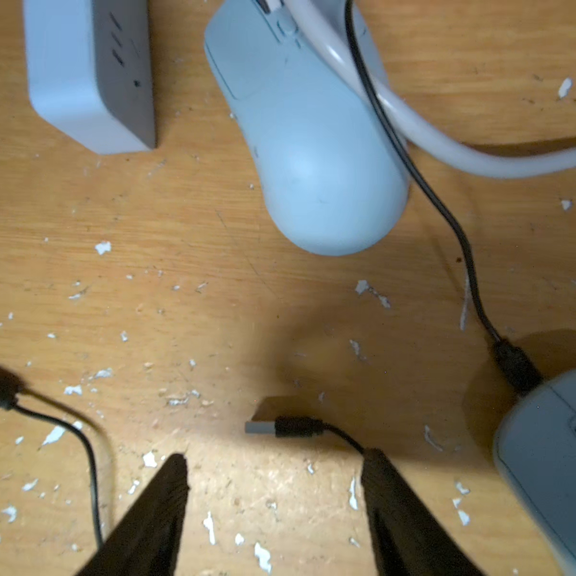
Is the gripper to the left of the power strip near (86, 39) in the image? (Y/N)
N.

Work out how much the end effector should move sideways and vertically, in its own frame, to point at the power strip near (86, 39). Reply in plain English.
In the gripper's own frame, pointing the fingers straight at the power strip near (86, 39) calls for a shift of 6.5 cm left and 10.8 cm up.

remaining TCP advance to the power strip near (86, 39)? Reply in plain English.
Along where the gripper points, the separation between its tips and the power strip near (86, 39) is 6.6 cm.

